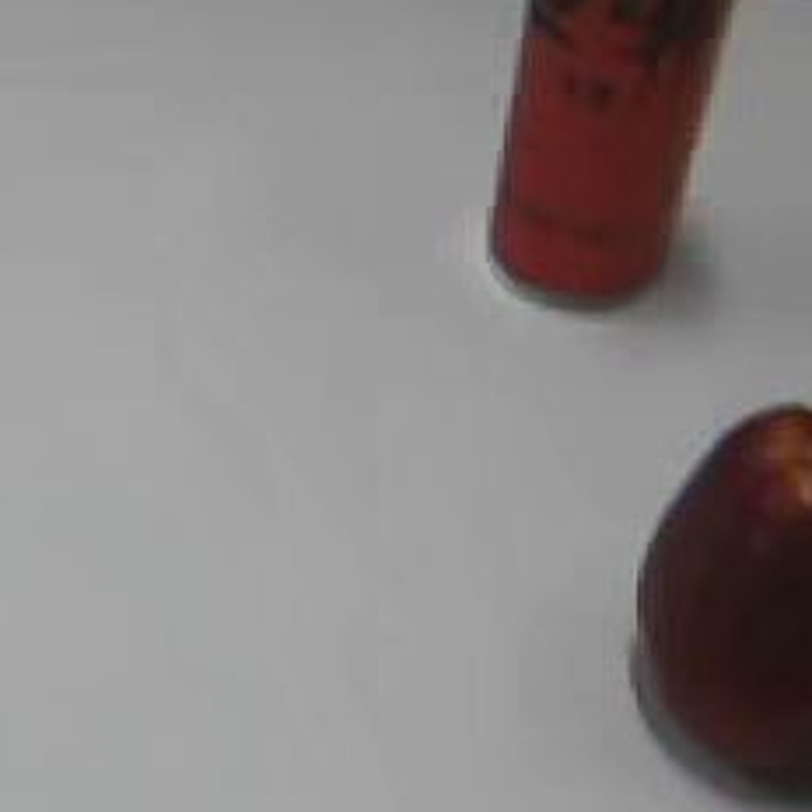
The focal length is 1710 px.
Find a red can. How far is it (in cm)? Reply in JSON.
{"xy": [617, 82], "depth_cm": 47.8}
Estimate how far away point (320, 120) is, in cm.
60.3
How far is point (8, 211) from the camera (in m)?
0.570
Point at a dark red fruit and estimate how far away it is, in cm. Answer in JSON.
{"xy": [799, 596], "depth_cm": 39.0}
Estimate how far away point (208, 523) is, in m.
0.482
